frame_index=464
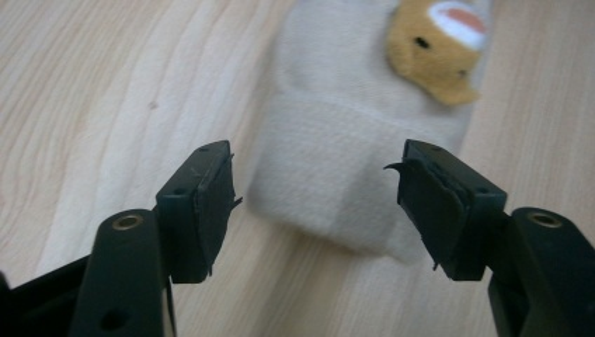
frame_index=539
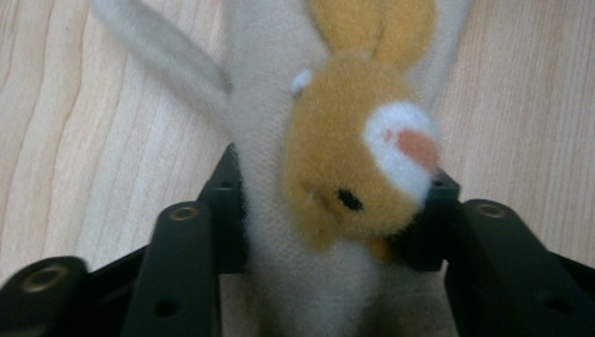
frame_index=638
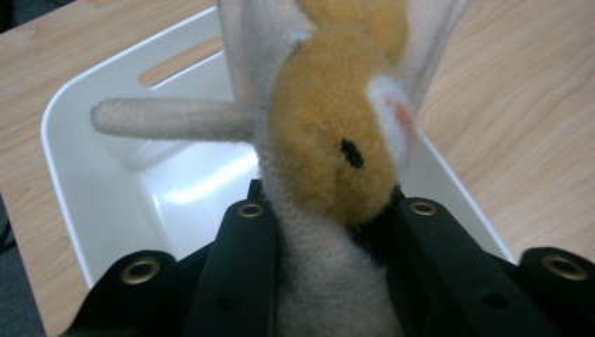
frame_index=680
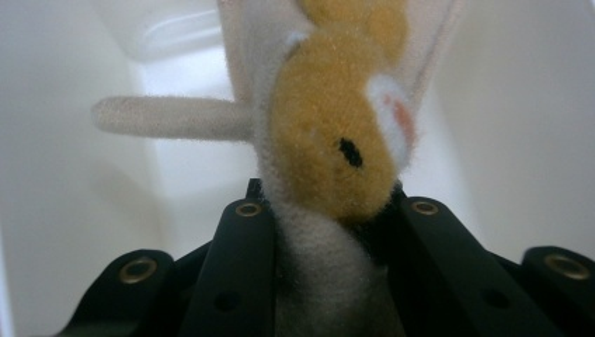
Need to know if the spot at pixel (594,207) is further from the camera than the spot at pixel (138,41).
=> No
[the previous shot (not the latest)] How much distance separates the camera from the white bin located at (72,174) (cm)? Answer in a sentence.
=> Seen from the camera, the white bin located at (72,174) lies at a depth of 18.8 centimetres.
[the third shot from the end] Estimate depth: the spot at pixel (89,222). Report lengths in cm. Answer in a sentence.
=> The distance between the lens and the spot at pixel (89,222) is 10.6 centimetres.
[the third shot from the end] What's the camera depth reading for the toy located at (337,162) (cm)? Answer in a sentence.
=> The toy located at (337,162) appears at a camera distance of 6.8 centimetres.
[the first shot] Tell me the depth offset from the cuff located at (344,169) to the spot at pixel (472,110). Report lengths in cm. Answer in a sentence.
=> From the viewpoint, the spot at pixel (472,110) is farther than the cuff located at (344,169) by approximately 3.8 centimetres.
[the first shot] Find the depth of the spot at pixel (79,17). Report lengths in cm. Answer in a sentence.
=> The range from the camera to the spot at pixel (79,17) is 15.9 centimetres.
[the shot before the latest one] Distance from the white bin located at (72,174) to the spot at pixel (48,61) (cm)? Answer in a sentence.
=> Taking depth into account, the spot at pixel (48,61) and the white bin located at (72,174) are 19.4 centimetres apart.
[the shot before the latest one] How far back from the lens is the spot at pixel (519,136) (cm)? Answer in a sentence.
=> The spot at pixel (519,136) is at a depth of 28.1 centimetres.
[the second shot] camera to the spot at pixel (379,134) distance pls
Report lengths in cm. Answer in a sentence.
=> The estimated depth of the spot at pixel (379,134) from the camera is 6.6 centimetres.
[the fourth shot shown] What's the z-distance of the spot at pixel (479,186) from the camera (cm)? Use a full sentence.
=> The distance from the camera to the spot at pixel (479,186) comes out to 18.2 centimetres.
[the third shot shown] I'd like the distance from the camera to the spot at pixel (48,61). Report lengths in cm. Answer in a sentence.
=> Along the camera's viewing axis, the spot at pixel (48,61) is 30.3 centimetres out.
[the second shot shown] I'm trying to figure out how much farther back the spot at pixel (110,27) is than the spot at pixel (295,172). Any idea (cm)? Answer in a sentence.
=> Relative to the spot at pixel (295,172), the spot at pixel (110,27) is further back by 4.3 centimetres.
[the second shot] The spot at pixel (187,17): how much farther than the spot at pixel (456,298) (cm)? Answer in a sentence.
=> The depth of the spot at pixel (187,17) minus the depth of the spot at pixel (456,298) comes out to 4.2 centimetres.
